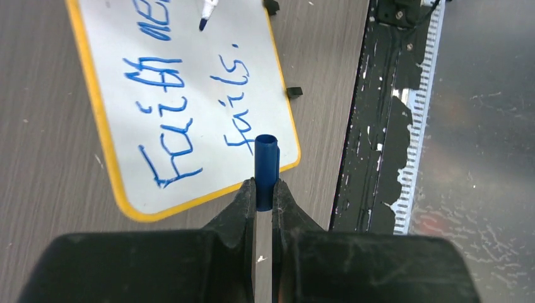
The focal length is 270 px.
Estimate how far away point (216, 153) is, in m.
0.277
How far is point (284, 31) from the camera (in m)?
0.443
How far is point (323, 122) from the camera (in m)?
0.445
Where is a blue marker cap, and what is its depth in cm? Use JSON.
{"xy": [266, 148], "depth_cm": 12.8}
